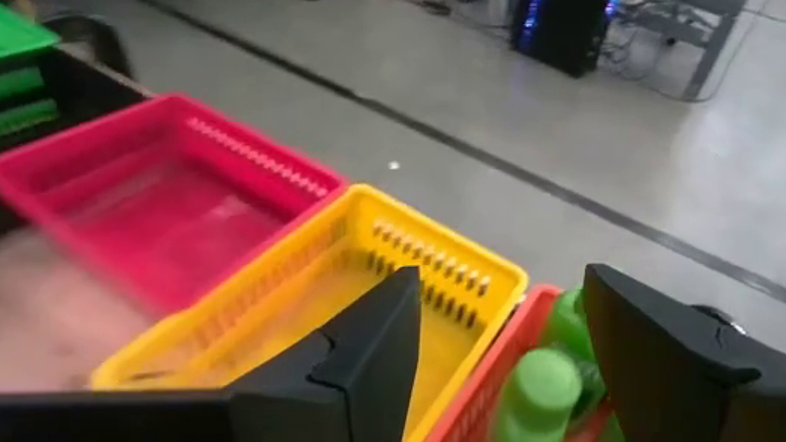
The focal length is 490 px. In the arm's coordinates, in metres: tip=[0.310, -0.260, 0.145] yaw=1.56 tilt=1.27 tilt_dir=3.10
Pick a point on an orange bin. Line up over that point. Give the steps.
Orange bin: at (491, 378)
Going straight down, the gripper lands: below the image
Error right in the image ~ 0.013 m
Error up in the image ~ 0.041 m
Image right, in the arm's axes = (cos(yaw), sin(yaw)) = (cos(1.56), sin(1.56)) = (0.011, 1.000)
Image up, in the arm's axes = (-sin(yaw), cos(yaw)) = (-1.000, 0.011)
Move = error right * image right + error up * image up = 0.013 * (0.011, 1.000) + 0.041 * (-1.000, 0.011) = (-0.041, 0.013) m
Target = tip + move = (0.310, -0.260) + (-0.041, 0.013) = (0.269, -0.247) m
Length of the move = sqrt((-0.041)**2 + 0.013**2) = 0.043 m
Lined up before the move (within 0.02 m)? 0.043 >= 0.02, so no
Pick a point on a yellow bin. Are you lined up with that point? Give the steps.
Yellow bin: at (299, 297)
Going straight down, the gripper lands: below the image
Error right in the image ~ -0.085 m
Error up in the image ~ 0.096 m
Image right, in the arm's axes = (cos(yaw), sin(yaw)) = (cos(1.56), sin(1.56)) = (0.011, 1.000)
Image up, in the arm's axes = (-sin(yaw), cos(yaw)) = (-1.000, 0.011)
Move = error right * image right + error up * image up = -0.085 * (0.011, 1.000) + 0.096 * (-1.000, 0.011) = (-0.097, -0.084) m
Target = tip + move = (0.310, -0.260) + (-0.097, -0.084) = (0.213, -0.344) m
Length of the move = sqrt((-0.097)**2 + (-0.084)**2) = 0.128 m
Lined up (within 0.02 m)? 0.128 >= 0.02, so no
